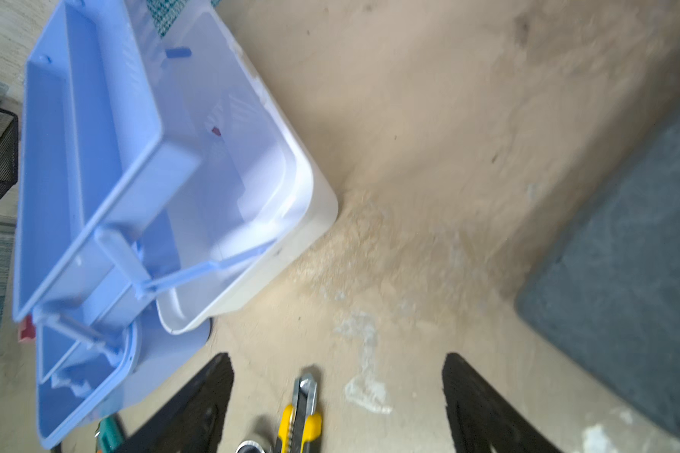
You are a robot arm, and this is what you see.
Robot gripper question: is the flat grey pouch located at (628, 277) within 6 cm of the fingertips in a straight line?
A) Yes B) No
B
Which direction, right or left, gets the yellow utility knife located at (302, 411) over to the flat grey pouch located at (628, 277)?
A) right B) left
A
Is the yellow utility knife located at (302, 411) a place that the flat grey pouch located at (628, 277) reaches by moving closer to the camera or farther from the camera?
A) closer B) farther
B
